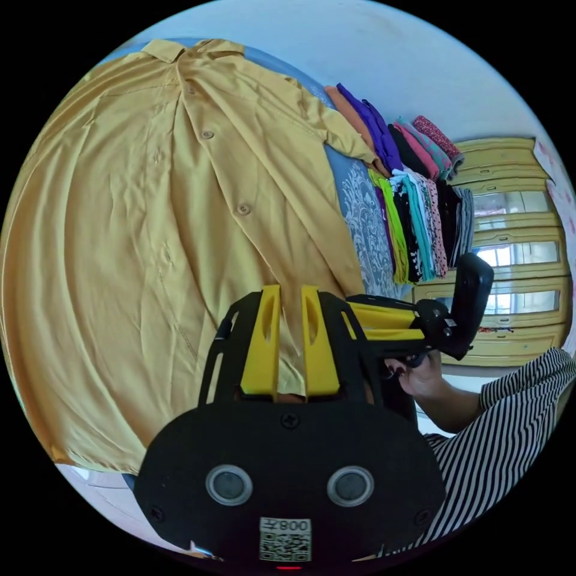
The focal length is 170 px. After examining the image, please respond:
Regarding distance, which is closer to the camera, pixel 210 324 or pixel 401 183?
pixel 210 324

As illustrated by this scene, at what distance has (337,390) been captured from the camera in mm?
61

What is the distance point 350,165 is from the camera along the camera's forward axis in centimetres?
41.8

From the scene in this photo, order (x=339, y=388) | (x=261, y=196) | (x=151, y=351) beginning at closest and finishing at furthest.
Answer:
(x=339, y=388) < (x=151, y=351) < (x=261, y=196)

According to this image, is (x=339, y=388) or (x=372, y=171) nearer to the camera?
(x=339, y=388)

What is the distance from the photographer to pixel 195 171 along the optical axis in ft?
0.525

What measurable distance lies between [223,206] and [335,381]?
215 mm

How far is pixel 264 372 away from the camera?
67 millimetres

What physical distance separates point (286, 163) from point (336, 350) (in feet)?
1.022

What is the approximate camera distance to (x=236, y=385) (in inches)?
2.42

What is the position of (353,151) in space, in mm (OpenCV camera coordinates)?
(195, -435, 386)

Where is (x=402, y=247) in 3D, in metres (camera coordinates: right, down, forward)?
(0.411, -0.167, 0.519)

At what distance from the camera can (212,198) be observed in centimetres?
17.6

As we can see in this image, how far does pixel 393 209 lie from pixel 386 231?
88 mm

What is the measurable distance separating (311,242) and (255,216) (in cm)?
10.8

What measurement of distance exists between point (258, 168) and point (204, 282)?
0.189 metres

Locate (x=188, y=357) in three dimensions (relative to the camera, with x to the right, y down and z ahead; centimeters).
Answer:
(-11.0, 7.0, 15.5)

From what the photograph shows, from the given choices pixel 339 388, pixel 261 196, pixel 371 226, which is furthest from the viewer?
pixel 371 226

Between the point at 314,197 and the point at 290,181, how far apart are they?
56mm

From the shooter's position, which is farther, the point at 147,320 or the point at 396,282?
the point at 396,282

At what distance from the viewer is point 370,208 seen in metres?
0.470

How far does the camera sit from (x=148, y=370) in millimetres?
126

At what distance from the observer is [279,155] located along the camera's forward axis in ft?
0.789
